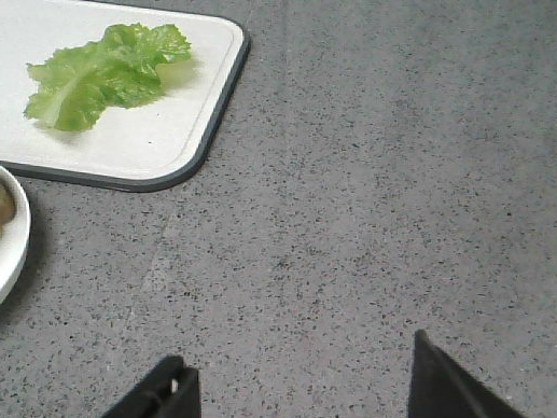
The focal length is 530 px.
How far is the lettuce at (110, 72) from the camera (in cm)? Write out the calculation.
Physical size ≈ 14.3 cm
Opposite edges: (25, 110), (187, 39)
Apparent size = √((187 − 25)² + (110 − 39)²) = 177 px
Distance from the camera = focal length × physical size / apparent size = 530 × 14.3 / 177 = 42.8 cm
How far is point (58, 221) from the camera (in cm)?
35.8
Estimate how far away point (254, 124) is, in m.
0.433
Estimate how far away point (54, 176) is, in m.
0.379
